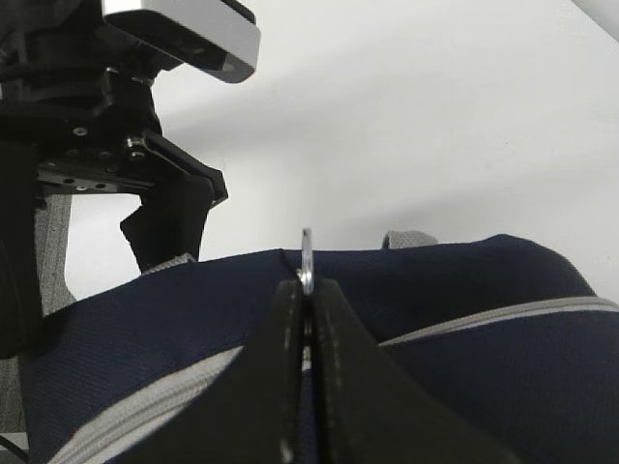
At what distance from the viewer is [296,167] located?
515mm

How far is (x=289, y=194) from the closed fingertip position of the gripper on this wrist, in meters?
0.38

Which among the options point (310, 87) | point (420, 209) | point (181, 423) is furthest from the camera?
point (310, 87)

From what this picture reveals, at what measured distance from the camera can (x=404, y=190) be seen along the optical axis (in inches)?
18.29

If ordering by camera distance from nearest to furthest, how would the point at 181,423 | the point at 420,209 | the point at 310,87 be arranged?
the point at 181,423, the point at 420,209, the point at 310,87

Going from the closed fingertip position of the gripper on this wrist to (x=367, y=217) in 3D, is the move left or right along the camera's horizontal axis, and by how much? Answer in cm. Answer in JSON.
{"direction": "right", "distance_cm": 5.4}

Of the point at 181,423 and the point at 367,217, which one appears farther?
the point at 367,217

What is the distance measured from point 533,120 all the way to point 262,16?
423 mm

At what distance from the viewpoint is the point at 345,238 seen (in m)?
0.45

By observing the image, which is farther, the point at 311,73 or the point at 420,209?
the point at 311,73

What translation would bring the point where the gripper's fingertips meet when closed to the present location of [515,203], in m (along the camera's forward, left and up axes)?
(0.307, -0.184, 0.035)

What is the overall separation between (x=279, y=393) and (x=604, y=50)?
23.01 inches

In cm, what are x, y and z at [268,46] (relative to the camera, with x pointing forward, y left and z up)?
(65.9, 6.0, 23.2)

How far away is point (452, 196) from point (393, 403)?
1.314 feet

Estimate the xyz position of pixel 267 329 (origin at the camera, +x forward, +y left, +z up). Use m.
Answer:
(0.092, 0.009, -0.022)

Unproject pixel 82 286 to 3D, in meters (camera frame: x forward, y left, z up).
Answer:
(0.481, 0.230, -0.073)

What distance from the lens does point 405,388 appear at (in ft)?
0.24

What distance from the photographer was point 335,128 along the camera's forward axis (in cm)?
53.7

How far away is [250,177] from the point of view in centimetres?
52.0

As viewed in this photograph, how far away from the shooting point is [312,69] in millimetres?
609

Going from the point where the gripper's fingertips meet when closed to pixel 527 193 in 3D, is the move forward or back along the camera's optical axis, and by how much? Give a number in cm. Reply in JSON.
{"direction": "forward", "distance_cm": 31.1}

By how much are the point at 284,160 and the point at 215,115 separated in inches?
5.26

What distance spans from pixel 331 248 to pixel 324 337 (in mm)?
353

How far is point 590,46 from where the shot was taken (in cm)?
52.5

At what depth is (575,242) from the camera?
39.5 cm

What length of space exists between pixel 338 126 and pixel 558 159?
226mm

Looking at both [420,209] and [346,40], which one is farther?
[346,40]
